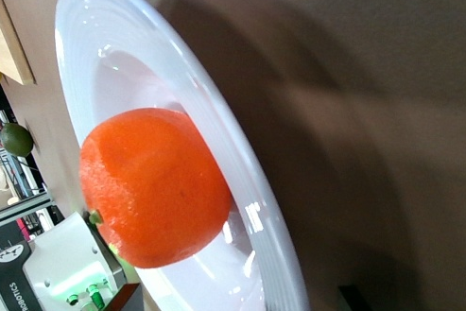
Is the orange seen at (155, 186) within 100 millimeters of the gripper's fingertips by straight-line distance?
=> yes
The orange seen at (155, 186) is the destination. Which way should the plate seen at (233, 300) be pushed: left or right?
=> left
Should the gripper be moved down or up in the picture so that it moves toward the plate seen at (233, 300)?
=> down
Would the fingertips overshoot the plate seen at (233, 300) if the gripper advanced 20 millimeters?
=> no
